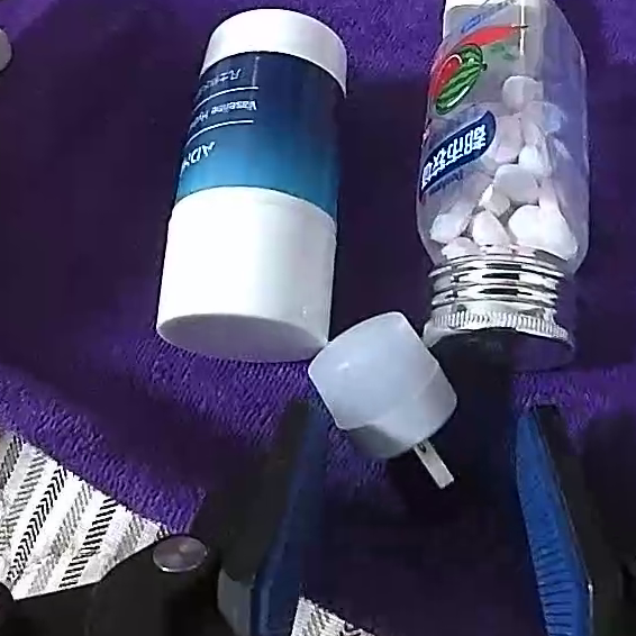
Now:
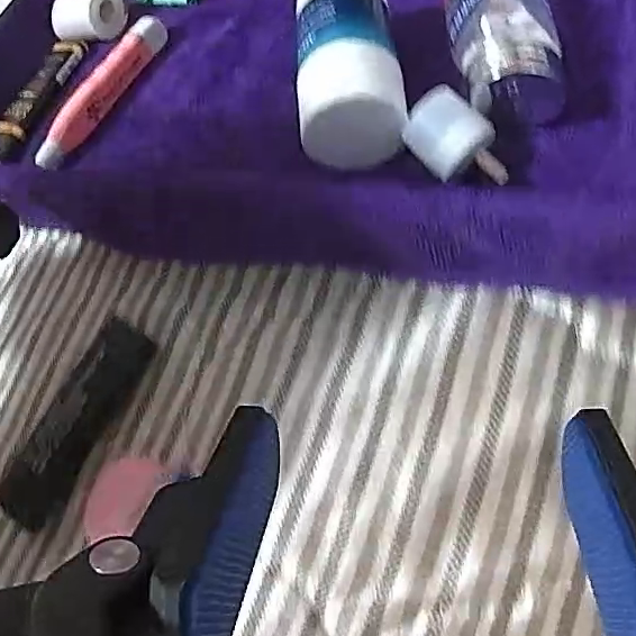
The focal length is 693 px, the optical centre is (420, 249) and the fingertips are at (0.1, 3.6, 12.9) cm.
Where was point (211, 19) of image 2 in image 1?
[109, 2]
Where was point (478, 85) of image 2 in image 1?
[444, 294]
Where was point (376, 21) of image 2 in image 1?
[317, 130]
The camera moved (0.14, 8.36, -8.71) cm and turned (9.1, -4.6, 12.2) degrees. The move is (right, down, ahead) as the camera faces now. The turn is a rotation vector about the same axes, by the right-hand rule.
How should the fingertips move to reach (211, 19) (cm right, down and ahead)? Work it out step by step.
Match in image 1: (109, 2)
Lens distortion: large, but it has little effect on this depth
Without the rotation = (109, 2) rotated by (-9.1, 4.6, -12.2) degrees = (152, 185)
Parallax in y = 185 - 19 = 166 px
Pixels from centre = 185 - 249 = -64 px
Depth = (focal length * move down - pixels from centre * move ahead) / parallax = (693 * 8.36 - (-64) * (-8.71)) / 166 = (5793.48 - 557.44) / 166 = 5236.04 / 166 = 31.5 cm
Right of the camera ~ -10.2 cm
Down from the camera ~ -11.3 cm
Offset = (right, down, depth) - fingertips = (-10.2, -11.3, 31.5) - (0.1, 3.6, 12.9) = (-10.3, -14.9, 18.6) cm
Between the fingers? no
